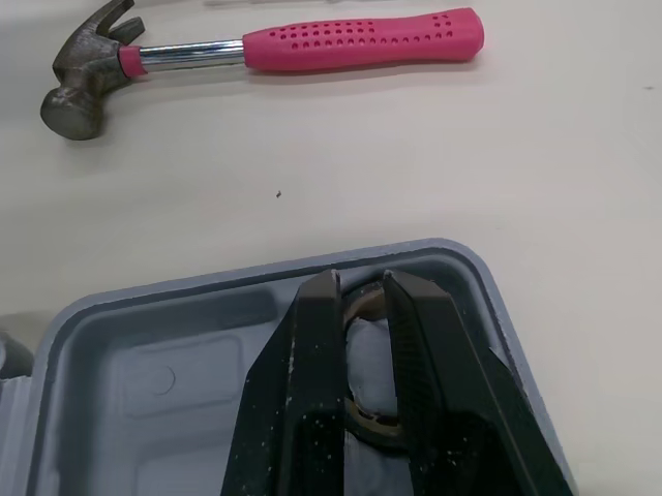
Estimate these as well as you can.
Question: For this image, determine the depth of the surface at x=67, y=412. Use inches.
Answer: 3.9

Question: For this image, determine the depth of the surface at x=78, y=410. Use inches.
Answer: 4.0

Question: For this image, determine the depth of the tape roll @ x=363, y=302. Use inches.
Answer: 4.3

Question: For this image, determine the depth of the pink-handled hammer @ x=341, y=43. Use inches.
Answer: 6.5

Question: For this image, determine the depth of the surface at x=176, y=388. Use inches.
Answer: 4.2

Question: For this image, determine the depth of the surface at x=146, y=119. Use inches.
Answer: 6.6

